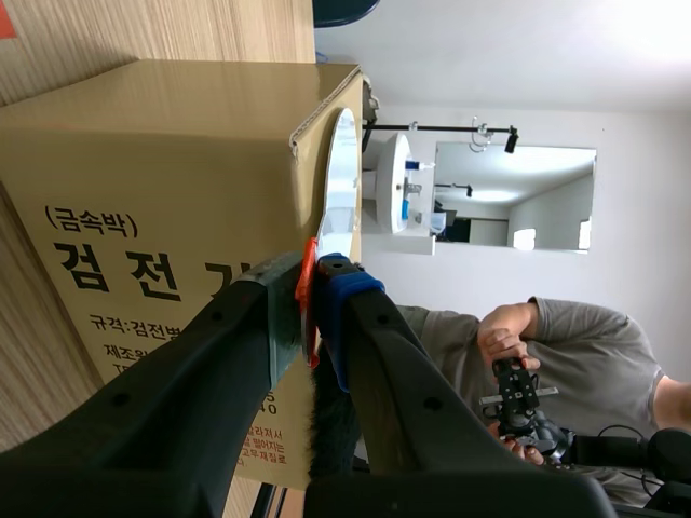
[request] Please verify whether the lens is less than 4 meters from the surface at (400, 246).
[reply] Yep
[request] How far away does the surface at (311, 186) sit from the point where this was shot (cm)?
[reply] About 12.2 centimeters
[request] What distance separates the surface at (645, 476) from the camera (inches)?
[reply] About 33.6 inches
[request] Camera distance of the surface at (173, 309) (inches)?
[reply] About 5.7 inches
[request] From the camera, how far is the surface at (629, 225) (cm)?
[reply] About 225.4 centimeters
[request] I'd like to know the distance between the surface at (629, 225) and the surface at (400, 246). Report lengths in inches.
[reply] About 48.9 inches
